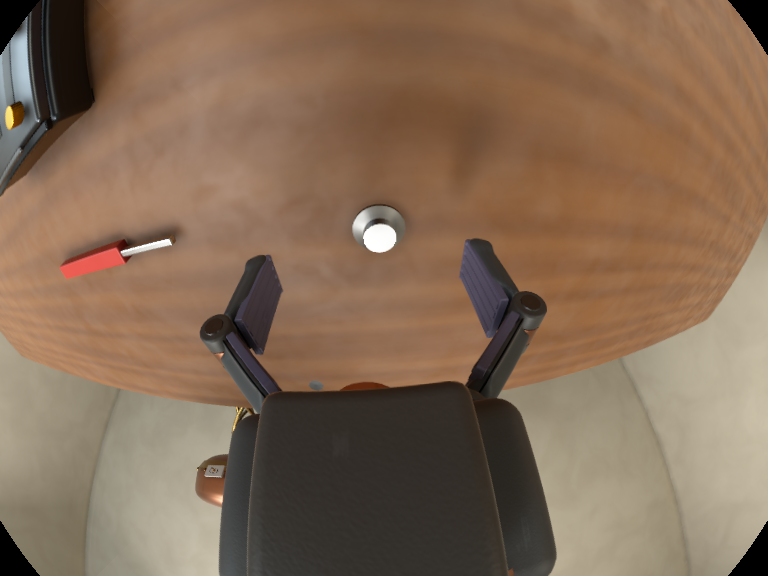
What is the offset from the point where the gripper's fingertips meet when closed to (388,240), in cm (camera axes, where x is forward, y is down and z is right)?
(2.9, -1.7, 1.0)

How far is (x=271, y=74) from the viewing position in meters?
0.102

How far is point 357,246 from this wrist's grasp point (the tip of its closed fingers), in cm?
5.1

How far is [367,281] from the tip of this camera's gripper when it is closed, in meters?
0.069

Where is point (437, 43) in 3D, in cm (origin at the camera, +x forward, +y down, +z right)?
(9.7, -12.6, 2.8)

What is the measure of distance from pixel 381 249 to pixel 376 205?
0.091 ft

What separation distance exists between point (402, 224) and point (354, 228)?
3.1 centimetres

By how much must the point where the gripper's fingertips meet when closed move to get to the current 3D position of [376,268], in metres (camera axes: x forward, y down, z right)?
(0.061, -0.002, 0.002)

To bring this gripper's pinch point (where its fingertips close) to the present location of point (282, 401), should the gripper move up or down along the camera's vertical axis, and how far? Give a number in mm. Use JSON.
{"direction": "down", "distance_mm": 28}

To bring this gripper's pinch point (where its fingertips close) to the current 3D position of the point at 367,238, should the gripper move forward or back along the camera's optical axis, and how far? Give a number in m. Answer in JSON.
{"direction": "forward", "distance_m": 0.027}

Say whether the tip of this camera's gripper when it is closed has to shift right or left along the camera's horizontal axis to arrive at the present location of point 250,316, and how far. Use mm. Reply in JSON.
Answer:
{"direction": "left", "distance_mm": 46}

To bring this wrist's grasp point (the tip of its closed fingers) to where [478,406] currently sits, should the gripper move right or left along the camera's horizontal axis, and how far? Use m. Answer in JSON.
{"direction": "right", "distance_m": 0.029}

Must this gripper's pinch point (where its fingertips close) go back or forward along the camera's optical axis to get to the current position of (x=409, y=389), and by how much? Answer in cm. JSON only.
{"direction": "back", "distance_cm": 10.0}

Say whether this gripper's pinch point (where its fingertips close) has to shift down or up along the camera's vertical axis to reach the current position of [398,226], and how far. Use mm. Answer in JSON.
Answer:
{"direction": "up", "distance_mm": 27}

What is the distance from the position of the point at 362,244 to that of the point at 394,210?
3.2cm

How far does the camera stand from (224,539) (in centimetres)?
3.0

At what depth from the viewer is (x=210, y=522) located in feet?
3.574

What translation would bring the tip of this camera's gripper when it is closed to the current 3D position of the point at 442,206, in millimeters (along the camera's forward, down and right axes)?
(30, -40, 45)

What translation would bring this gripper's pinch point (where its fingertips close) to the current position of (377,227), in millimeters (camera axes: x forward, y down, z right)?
(22, -24, 4)

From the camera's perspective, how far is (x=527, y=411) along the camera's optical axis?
171.2cm
